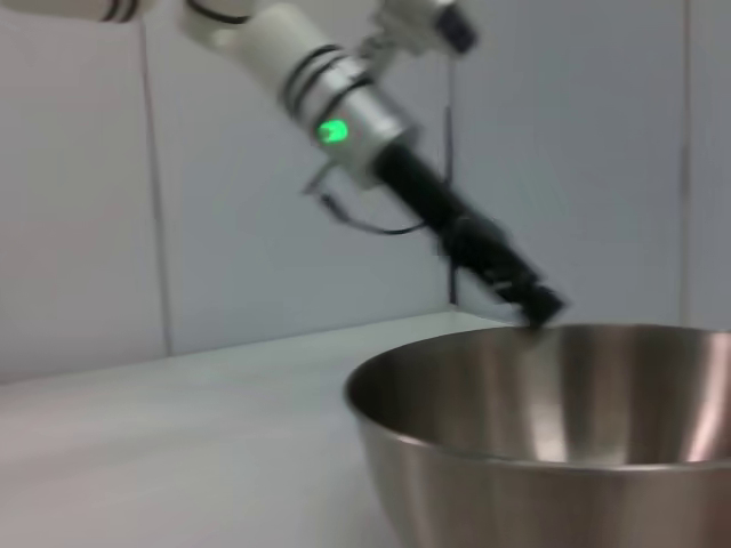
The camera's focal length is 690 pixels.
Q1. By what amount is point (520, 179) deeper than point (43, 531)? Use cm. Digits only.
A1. 41.2

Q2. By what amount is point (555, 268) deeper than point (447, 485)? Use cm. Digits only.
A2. 53.4

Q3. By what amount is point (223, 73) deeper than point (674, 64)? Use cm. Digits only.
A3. 14.9

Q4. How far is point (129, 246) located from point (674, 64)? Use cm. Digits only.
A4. 56.9

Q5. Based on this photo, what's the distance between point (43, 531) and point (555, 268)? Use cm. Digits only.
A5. 56.8

